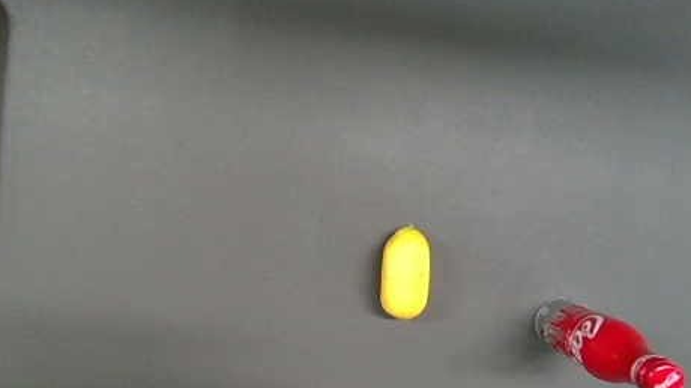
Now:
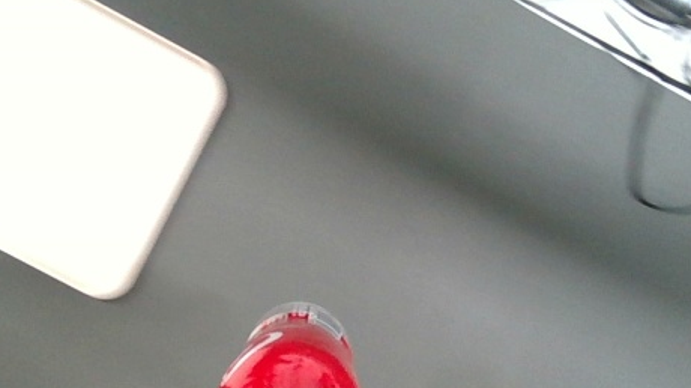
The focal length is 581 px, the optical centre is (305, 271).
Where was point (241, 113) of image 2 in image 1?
[24, 21]
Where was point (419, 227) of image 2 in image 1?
[247, 73]
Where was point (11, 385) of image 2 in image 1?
out of view
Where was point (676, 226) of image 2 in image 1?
out of view
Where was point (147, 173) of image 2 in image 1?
out of view
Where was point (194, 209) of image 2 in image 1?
[16, 136]
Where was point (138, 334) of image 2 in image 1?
[10, 281]
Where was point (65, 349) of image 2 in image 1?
out of view
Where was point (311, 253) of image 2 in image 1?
[147, 139]
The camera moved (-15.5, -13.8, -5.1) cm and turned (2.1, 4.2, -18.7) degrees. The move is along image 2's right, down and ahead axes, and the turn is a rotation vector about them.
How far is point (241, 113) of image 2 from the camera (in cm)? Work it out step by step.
Same point in image 1: (24, 21)
Lens distortion: small
Without the rotation = (24, 21) rotated by (-2.1, -4.2, 18.7) degrees = (71, -47)
Parallax in x = 71 - 241 = -170 px
Pixels from centre = 71 - 305 = -234 px
Depth = (focal length * move right - pixels from centre * move ahead) / parallax = (581 * (-15.5) - (-234) * (-5.1)) / (-170) = (-9005.5 - 1193.4) / (-170) = -10198.9 / (-170) = 60.0 cm
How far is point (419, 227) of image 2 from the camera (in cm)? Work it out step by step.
Same point in image 1: (247, 73)
Lens distortion: small
Without the rotation = (247, 73) rotated by (-2.1, -4.2, 18.7) degrees = (268, 80)
Parallax in x = 268 - 419 = -151 px
Pixels from centre = 268 - 305 = -37 px
Depth = (focal length * move right - pixels from centre * move ahead) / parallax = (581 * (-15.5) - (-37) * (-5.1)) / (-151) = (-9005.5 - 188.7) / (-151) = -9194.2 / (-151) = 60.9 cm
